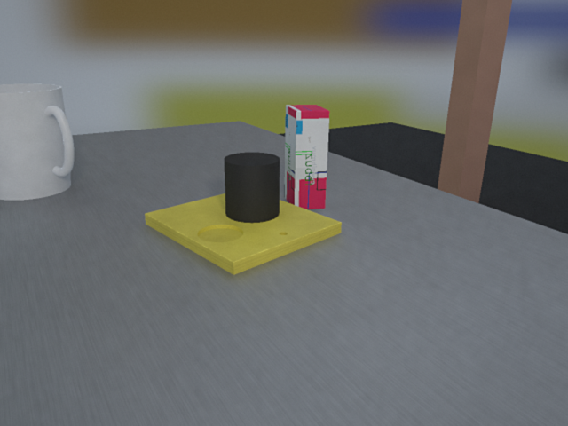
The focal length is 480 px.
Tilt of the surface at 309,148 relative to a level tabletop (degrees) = 90°
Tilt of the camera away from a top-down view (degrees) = 70°
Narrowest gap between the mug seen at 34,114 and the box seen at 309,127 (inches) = 9.2 in
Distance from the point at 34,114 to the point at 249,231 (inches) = 10.9 in
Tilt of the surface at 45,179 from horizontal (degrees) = 85°
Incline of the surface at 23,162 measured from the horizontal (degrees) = 87°
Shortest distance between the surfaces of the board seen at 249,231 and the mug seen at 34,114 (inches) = 5.1 in
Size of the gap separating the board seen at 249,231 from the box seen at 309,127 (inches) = 0.3 in
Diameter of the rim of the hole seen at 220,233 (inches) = 1.6 in
